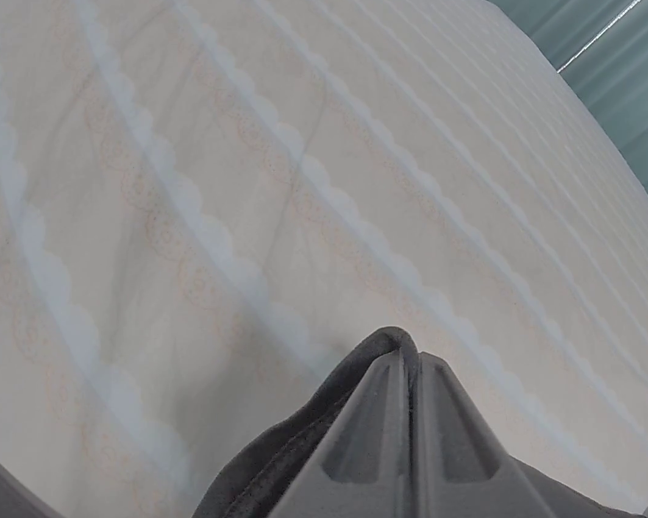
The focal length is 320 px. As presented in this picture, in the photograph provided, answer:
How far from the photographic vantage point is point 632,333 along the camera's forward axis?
0.281m

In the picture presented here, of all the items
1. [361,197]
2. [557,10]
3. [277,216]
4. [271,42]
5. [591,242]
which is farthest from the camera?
[557,10]

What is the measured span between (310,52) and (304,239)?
17.5 centimetres

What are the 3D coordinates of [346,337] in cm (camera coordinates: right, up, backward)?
(1.1, -4.1, -16.6)

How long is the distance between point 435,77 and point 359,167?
203 mm

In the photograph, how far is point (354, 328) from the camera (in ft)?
0.555

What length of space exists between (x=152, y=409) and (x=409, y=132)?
255mm

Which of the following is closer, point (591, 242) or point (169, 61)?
point (169, 61)

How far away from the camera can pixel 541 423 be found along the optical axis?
18.5cm

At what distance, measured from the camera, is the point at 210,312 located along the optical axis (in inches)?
5.81

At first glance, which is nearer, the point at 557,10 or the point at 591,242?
the point at 591,242

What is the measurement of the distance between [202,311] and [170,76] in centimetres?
14.7

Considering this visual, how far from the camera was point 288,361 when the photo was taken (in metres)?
0.152

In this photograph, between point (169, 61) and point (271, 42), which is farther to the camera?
point (271, 42)

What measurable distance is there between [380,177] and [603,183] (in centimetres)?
55.6

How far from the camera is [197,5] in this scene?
209 mm

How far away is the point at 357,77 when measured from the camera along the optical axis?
0.251 meters

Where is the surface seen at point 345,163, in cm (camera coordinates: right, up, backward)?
(1.3, 6.4, -20.9)

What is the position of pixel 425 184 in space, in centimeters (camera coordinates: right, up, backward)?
(7.8, 5.7, -23.1)

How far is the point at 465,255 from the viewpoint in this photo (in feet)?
0.721

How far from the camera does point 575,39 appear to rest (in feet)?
2.442

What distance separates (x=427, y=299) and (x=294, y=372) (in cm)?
9.2

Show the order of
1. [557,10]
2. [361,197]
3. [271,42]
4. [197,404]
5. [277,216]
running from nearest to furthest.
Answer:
[197,404]
[277,216]
[361,197]
[271,42]
[557,10]
